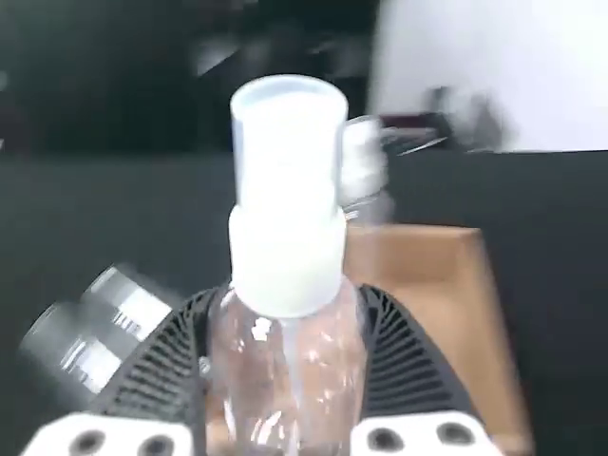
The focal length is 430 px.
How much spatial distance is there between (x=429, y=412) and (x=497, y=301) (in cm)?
25.3

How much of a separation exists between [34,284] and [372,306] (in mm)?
320

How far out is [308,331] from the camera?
0.342 feet

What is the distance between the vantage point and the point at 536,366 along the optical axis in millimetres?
273

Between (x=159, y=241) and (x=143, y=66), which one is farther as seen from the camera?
(x=143, y=66)

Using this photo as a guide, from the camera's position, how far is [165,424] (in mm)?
77

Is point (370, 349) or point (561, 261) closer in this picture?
point (370, 349)

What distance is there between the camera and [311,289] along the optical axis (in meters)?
0.099

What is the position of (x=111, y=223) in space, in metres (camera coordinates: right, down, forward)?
(-0.164, 0.001, 0.379)

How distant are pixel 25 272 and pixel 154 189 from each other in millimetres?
124

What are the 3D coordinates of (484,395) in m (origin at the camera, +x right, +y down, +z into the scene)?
(0.105, 0.098, 0.246)

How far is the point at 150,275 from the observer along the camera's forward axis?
1.113 feet

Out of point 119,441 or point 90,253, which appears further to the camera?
point 90,253

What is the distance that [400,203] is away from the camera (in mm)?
378

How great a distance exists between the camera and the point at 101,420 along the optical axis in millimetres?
78

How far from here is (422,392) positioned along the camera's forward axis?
0.280ft

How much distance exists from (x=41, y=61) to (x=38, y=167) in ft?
1.121
